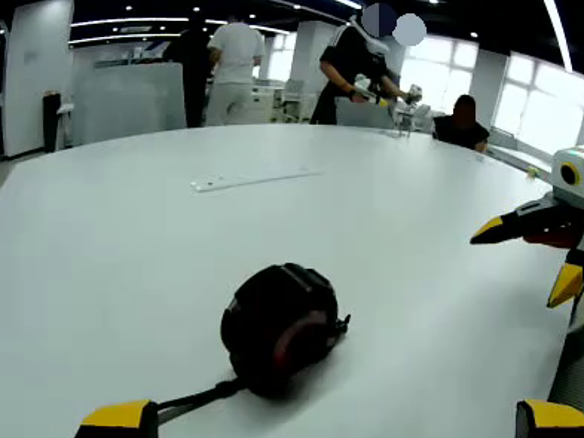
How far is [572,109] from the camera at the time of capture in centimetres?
345.0

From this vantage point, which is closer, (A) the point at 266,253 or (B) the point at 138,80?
(A) the point at 266,253

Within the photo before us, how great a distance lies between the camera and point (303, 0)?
15.343 ft

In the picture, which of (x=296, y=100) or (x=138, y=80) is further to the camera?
(x=296, y=100)

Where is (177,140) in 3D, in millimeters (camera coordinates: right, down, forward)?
(-373, -258, 946)

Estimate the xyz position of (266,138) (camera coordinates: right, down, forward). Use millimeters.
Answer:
(-91, -273, 1045)

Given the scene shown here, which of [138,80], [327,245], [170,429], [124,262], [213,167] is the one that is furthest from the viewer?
[138,80]

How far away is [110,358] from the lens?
0.221 metres

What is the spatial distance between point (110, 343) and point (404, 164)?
0.977 m

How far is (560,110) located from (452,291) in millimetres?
5720

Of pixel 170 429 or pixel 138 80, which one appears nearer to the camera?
pixel 170 429

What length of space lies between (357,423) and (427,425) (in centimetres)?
5.8

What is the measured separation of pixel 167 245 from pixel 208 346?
0.601 ft

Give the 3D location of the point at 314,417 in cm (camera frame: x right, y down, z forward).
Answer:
(1.1, 14.3, 19.5)

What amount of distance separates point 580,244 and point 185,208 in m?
0.536

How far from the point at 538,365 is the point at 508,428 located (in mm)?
104

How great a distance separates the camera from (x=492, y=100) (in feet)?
14.959

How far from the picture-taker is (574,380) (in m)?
0.203

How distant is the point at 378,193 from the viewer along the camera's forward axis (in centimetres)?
65.9

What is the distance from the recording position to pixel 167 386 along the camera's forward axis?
206 millimetres

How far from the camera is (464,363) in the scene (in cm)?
24.5

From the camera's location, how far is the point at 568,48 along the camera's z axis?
9.543ft

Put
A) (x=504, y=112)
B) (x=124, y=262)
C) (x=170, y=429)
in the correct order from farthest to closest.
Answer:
1. (x=504, y=112)
2. (x=124, y=262)
3. (x=170, y=429)
